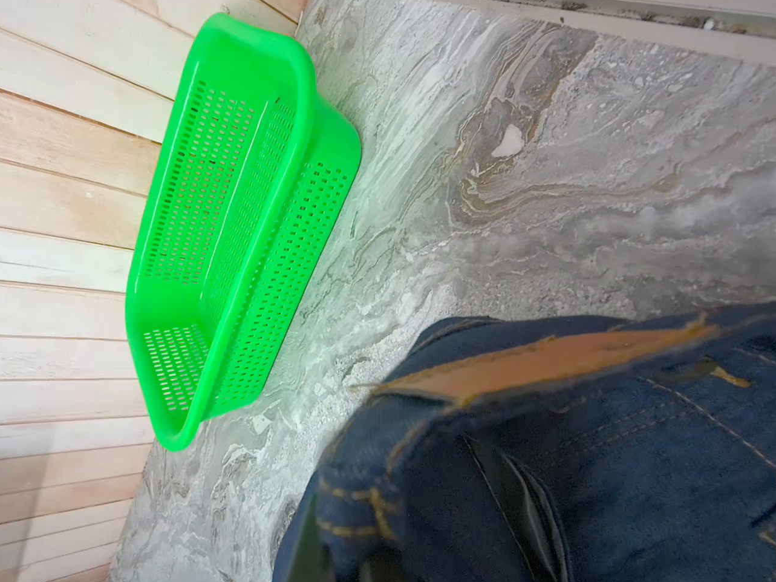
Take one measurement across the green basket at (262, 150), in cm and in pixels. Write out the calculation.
True size ≈ 34.4 cm
Edge pixels: (178, 449), (293, 39)
Apparent size = sqrt((293 - 178)^2 + (449 - 39)^2) = 426 px
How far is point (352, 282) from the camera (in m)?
0.37
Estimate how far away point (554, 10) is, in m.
0.27
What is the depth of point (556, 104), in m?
0.25
